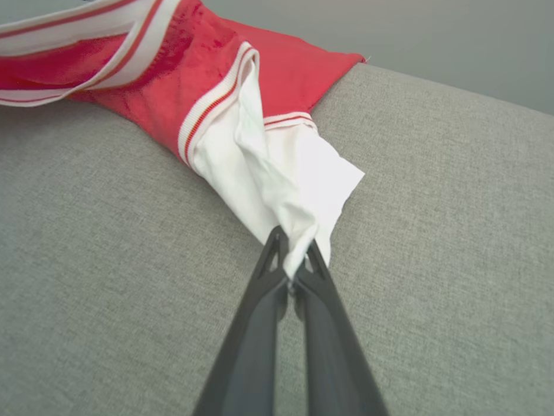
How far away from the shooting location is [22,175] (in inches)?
7.73

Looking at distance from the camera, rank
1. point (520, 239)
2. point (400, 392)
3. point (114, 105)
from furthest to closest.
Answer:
point (114, 105) → point (520, 239) → point (400, 392)

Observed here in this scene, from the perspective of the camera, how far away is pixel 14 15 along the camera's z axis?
1.099 ft

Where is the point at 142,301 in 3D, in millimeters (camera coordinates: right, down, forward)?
(-72, 50, 154)

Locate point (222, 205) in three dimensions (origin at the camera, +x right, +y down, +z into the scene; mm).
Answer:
(-35, -1, 185)

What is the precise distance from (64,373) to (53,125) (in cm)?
18.1

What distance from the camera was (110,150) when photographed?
0.208 m

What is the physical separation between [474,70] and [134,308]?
1.810 ft

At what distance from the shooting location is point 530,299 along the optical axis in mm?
159

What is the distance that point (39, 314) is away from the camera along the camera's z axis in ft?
0.495

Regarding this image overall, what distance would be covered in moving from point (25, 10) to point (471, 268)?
0.539 metres

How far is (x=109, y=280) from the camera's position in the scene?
0.160 meters

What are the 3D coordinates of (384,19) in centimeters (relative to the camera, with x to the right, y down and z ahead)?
(16.9, -29.4, 44.3)

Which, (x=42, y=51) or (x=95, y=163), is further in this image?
(x=95, y=163)

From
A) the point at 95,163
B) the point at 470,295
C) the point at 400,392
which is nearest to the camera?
the point at 400,392

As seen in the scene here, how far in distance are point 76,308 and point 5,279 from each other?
0.050 m

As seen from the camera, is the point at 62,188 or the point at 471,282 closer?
the point at 471,282

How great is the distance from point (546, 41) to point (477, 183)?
35.1 cm

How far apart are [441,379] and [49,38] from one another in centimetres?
28.0

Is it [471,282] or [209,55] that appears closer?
[471,282]

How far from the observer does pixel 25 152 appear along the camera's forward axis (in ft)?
0.678

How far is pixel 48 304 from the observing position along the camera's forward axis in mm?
153

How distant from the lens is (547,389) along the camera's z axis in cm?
13.5
